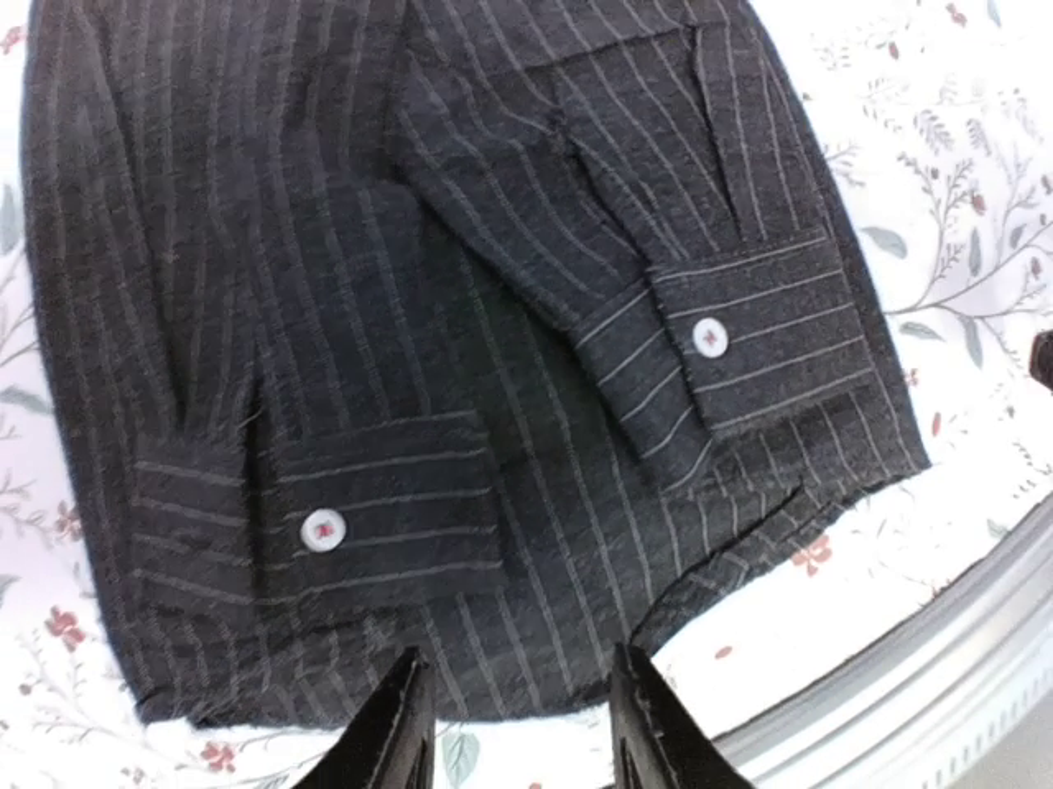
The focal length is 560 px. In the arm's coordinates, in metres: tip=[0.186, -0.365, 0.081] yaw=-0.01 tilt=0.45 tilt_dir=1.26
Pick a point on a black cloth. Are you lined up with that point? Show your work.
Black cloth: pixel (382, 263)
Spot straight below the gripper: (492, 562)
Gap right in the picture ≈ -0.031 m
Gap up in the picture ≈ 0.087 m
Picture right, in the arm's axes = (cos(yaw), sin(yaw)) = (cos(-0.01), sin(-0.01)) = (1.000, -0.010)
Picture up, in the arm's axes = (-sin(yaw), cos(yaw)) = (0.010, 1.000)
Move = gap right × picture right + gap up × picture up = -0.031 × (1.000, -0.010) + 0.087 × (0.010, 1.000) = (-0.030, 0.087) m
Goal = tip + move = (0.186, -0.365) + (-0.030, 0.087) = (0.156, -0.278) m
Length of the move = √((-0.030)² + 0.087²) = 0.092 m
Lined up (within 0.02 m)? 0.092 ≥ 0.02, so no
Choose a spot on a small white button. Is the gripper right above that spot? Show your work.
Small white button: pixel (323, 530)
Spot straight below the gripper: (492, 562)
Gap right in the picture ≈ -0.048 m
Gap up in the picture ≈ 0.012 m
Picture right, in the arm's axes = (cos(yaw), sin(yaw)) = (cos(-0.01), sin(-0.01)) = (1.000, -0.010)
Picture up, in the arm's axes = (-sin(yaw), cos(yaw)) = (0.010, 1.000)
Move = gap right × picture right + gap up × picture up = -0.048 × (1.000, -0.010) + 0.012 × (0.010, 1.000) = (-0.048, 0.012) m
Goal = tip + move = (0.186, -0.365) + (-0.048, 0.012) = (0.138, -0.353) m
Length of the move = √((-0.048)² + 0.012²) = 0.049 m
Lined up (within 0.02 m)? 0.049 ≥ 0.02, so no
